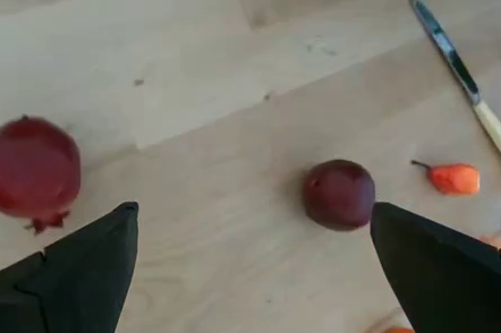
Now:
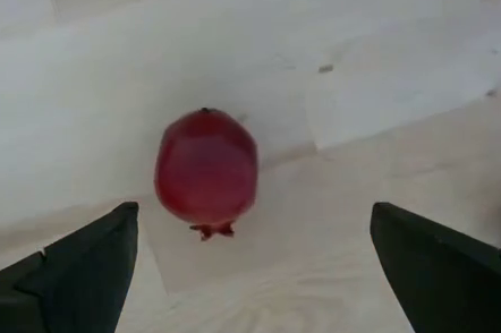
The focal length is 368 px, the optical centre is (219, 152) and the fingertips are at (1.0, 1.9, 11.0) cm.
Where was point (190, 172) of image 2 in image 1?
[11, 171]
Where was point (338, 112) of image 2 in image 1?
[153, 116]
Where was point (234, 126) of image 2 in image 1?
[53, 129]
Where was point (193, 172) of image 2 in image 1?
[13, 171]
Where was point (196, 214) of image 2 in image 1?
[20, 210]
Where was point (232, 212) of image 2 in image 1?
[55, 205]
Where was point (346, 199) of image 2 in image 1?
[166, 188]
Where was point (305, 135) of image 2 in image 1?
[127, 136]
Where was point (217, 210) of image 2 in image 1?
[40, 203]
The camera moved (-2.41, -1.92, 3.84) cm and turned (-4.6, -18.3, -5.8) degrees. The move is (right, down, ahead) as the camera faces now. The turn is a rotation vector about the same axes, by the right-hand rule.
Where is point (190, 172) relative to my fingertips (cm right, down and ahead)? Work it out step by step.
Same point in image 1: (11, 171)
Lens distortion: small
Corrected for the turn = (11, 171) rotated by (4.6, 18.3, 5.8) degrees = (147, 128)
Shift in y = 128 - 172 = -44 px
Pixels from centre = 128 - 152 = -24 px
Depth = (focal length * move down - pixels from centre * move ahead) / shift = (368 * (-1.92) - (-24) * 3.84) / (-44) = (-706.56 - (-92.16)) / (-44) = -614.4 / (-44) = 14.0 cm
Right of the camera = (x - centre x) * depth / focal length = (190 - 219) * 14.0 / 368 = -1.1 cm
Down from the camera = (y - centre y) * depth / focal length = (172 - 152) * 14.0 / 368 = 0.8 cm
From the fingertips = (right, down, depth) - fingertips = (-1.1, 0.8, 14.0) - (1.0, 1.9, 11.0) = (-2.1, -1.1, 3.0) cm
Between the fingers? no
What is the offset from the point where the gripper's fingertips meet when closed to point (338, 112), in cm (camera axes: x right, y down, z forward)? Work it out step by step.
Same point in image 1: (153, 116)
Lens distortion: small
Corrected for the turn = (153, 116) rotated by (4.6, 18.3, 5.8) degrees = (277, 85)
Shift in x = 277 - 338 = -61 px
Pixels from centre = 277 - 219 = 58 px
Depth = (focal length * move right - pixels from centre * move ahead) / shift = (368 * (-2.41) - 58 * 3.84) / (-61) = (-886.88 - 222.72) / (-61) = -1109.6 / (-61) = 18.2 cm
Right of the camera = (x - centre x) * depth / focal length = (338 - 219) * 18.2 / 368 = 5.9 cm
Down from the camera = (y - centre y) * depth / focal length = (112 - 152) * 18.2 / 368 = -2.0 cm
From the fingertips = (right, down, depth) - fingertips = (5.9, -2.0, 18.2) - (1.0, 1.9, 11.0) = (4.9, -3.9, 7.2) cm
Between the fingers? no
